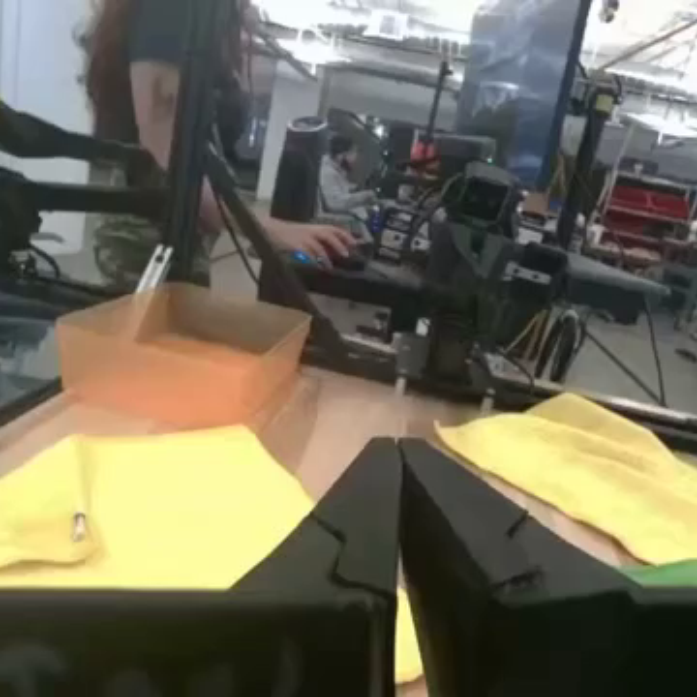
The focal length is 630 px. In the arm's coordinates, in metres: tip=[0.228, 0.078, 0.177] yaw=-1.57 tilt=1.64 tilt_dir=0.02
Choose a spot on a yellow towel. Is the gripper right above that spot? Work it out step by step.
Yellow towel: at (192, 504)
Going straight down, the gripper lands: below the image
Gap right in the image ≈ -0.067 m
Gap up in the image ≈ 0.290 m
Image right, in the arm's axes = (cos(yaw), sin(yaw)) = (cos(-1.57), sin(-1.57)) = (0.001, -1.000)
Image up, in the arm's axes = (-sin(yaw), cos(yaw)) = (1.000, 0.001)
Move = gap right · image right + gap up · image up = -0.067 · (0.001, -1.000) + 0.290 · (1.000, 0.001) = (0.290, 0.067) m
Goal = tip + move = (0.228, 0.078) + (0.290, 0.067) = (0.518, 0.145) m
Distance to move = √(0.290² + 0.067²) = 0.298 m
Lined up (within 0.02 m)? 0.298 ≥ 0.02, so no
